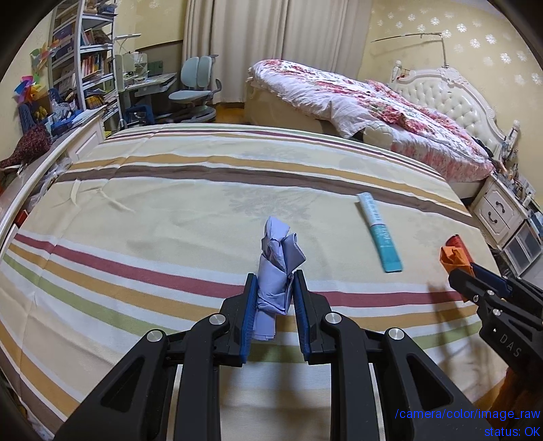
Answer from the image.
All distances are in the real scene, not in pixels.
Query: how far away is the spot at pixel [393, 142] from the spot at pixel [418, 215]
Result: around 47.9 cm
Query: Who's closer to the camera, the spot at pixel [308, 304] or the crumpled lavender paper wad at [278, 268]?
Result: the spot at pixel [308, 304]
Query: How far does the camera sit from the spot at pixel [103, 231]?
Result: around 15.5 cm
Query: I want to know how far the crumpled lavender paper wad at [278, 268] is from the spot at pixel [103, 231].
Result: around 17.9 cm
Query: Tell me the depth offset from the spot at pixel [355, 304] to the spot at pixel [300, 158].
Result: around 13.9 cm
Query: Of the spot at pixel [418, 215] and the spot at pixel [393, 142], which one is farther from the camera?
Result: the spot at pixel [393, 142]
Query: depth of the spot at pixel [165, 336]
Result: around 6.4 cm
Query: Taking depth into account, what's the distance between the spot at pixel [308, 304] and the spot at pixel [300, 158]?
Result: around 23.2 cm
